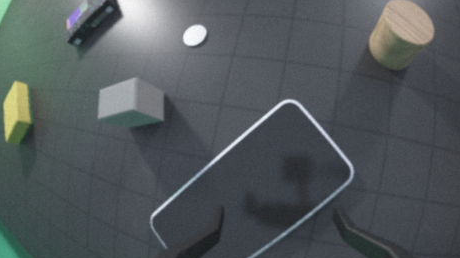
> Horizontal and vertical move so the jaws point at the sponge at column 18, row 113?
Left by 0.362 metres / up by 0.063 metres.
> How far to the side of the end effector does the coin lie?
Left by 0.070 metres.
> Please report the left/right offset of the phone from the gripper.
Left by 0.013 metres.
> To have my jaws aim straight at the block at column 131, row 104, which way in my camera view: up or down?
Up.
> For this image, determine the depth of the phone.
0.165 metres.
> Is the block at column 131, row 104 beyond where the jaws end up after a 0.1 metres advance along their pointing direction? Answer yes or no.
No.
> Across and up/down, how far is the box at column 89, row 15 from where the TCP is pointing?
Left by 0.223 metres / up by 0.175 metres.
